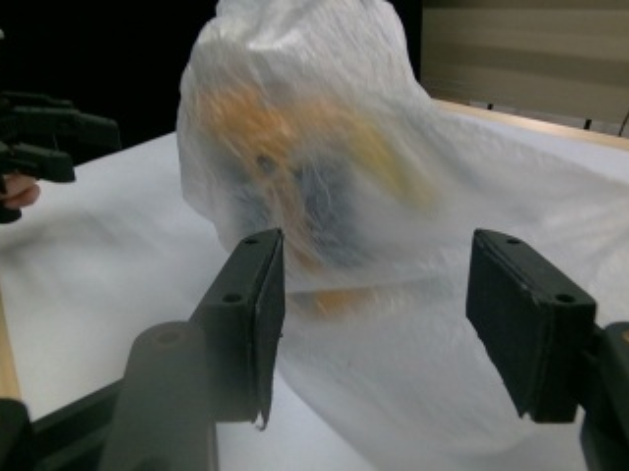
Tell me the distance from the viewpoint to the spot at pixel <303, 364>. 0.247 meters
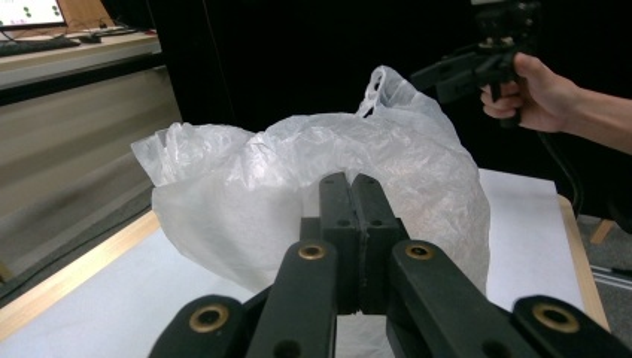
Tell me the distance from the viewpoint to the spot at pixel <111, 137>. 1.528 meters
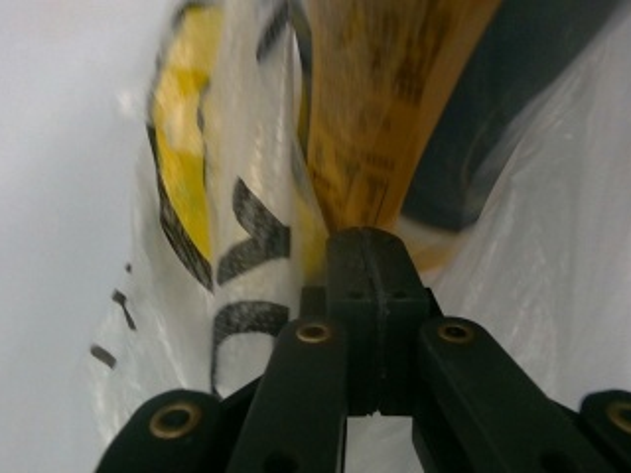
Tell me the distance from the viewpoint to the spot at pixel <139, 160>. 0.167 meters
